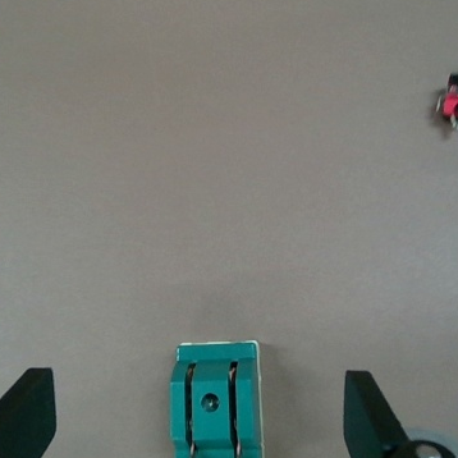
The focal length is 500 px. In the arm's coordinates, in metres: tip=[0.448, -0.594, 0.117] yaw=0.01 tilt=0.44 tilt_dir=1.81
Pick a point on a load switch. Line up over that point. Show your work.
Load switch: pixel (216, 416)
Where the gripper would land: (227, 394)
Error right in the picture ≈ -0.005 m
Error up in the picture ≈ -0.009 m
Picture right, in the arm's axes = (cos(yaw), sin(yaw)) = (cos(0.01), sin(0.01)) = (1.000, 0.010)
Picture up, in the arm's axes = (-sin(yaw), cos(yaw)) = (-0.010, 1.000)
Move = error right * picture right + error up * picture up = -0.005 * (1.000, 0.010) + (-0.009) * (-0.010, 1.000) = (-0.005, -0.009) m
Target = tip + move = (0.448, -0.594) + (-0.005, -0.009) = (0.443, -0.603) m
Distance to move = sqrt((-0.005)^2 + (-0.009)^2) = 0.010 m
Lined up already (within 0.02 m)? 0.010 < 0.02, so yes
